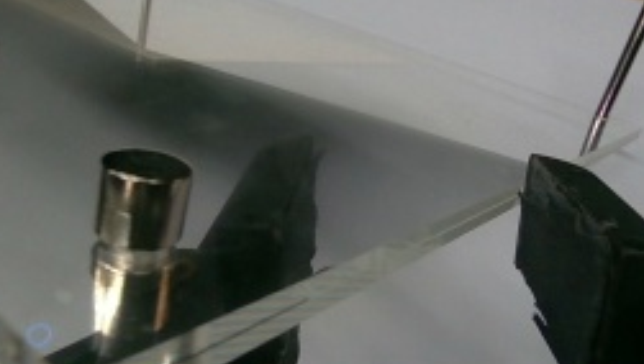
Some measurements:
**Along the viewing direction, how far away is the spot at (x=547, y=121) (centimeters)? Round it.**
27 cm

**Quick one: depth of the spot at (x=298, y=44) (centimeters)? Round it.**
33 cm

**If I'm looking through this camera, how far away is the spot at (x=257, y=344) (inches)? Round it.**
3 in

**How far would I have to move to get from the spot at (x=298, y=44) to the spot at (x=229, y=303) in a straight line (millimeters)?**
272 mm

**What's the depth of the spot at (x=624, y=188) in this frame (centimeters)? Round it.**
24 cm

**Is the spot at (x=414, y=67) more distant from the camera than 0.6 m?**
no

